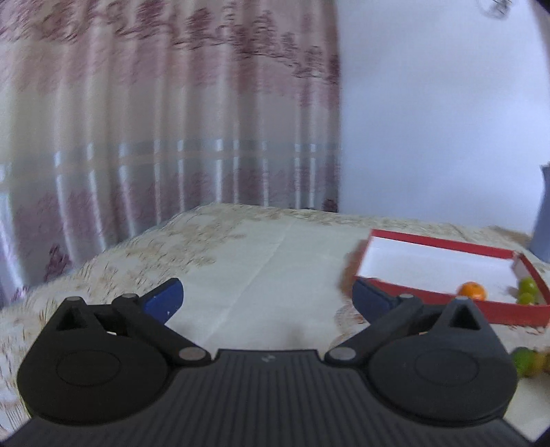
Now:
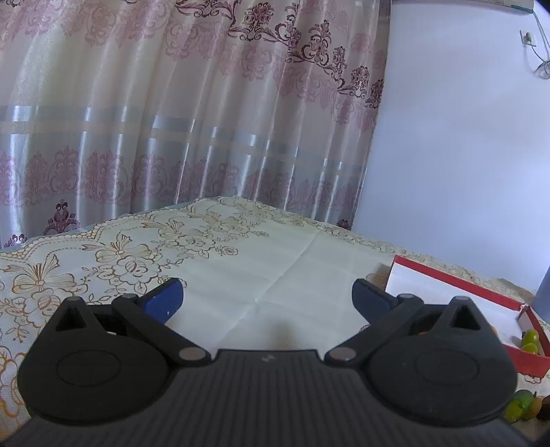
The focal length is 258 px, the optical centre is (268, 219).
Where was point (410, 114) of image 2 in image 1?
[372, 82]
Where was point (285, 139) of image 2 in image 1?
[251, 136]
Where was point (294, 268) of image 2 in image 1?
[271, 263]
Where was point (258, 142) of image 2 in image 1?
[225, 145]
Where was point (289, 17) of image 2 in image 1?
[229, 17]
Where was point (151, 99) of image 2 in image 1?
[112, 130]
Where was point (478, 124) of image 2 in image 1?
[441, 77]
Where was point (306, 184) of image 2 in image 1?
[282, 174]
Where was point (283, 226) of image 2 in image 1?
[260, 223]
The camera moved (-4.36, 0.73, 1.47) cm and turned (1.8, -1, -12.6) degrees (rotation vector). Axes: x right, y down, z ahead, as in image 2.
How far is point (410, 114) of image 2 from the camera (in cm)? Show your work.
In image 1: (372, 82)
Lens distortion: too large to triangulate
Depth by eye ≈ 106.8 cm
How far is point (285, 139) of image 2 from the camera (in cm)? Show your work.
In image 1: (251, 136)
Lens distortion: small
Without the rotation = (251, 136) rotated by (-1.8, 1, 12.6) degrees = (273, 144)
Shift in x = 273 - 285 = -12 px
Pixels from centre = 273 - 268 = 5 px
Depth = (focal length × move right - pixels from centre × move ahead) / shift = (258 × (-4.36) - 5 × 1.47) / (-12) = (-1124.88 - 7.35) / (-12) = -1132.23 / (-12) = 94.4 cm
